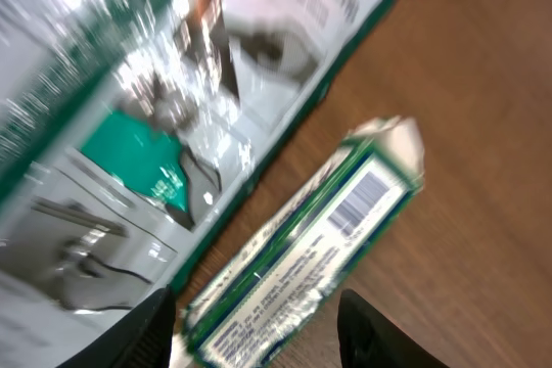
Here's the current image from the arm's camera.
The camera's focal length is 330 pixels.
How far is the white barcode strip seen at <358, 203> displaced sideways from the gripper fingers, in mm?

right 33 mm

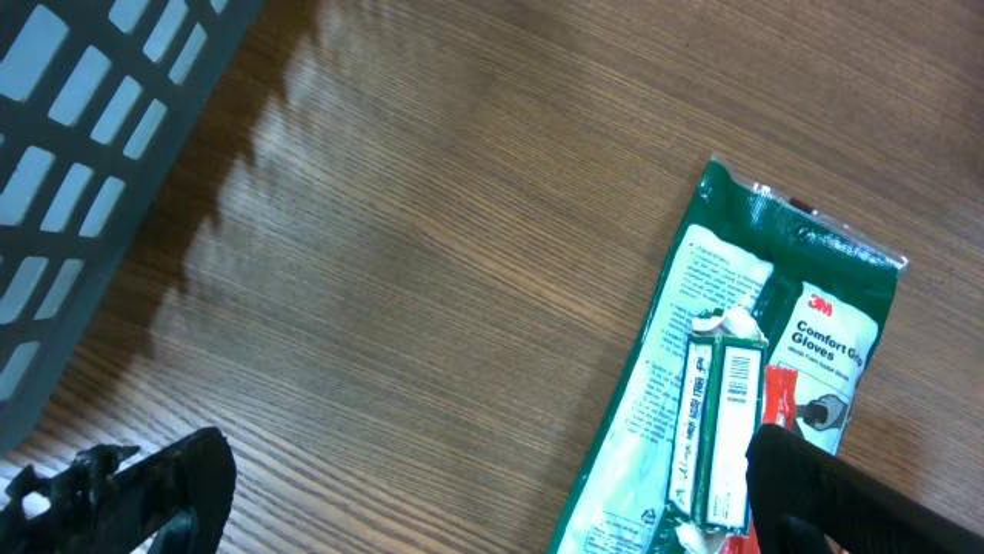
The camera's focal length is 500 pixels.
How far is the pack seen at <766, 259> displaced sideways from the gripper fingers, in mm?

right 151 mm

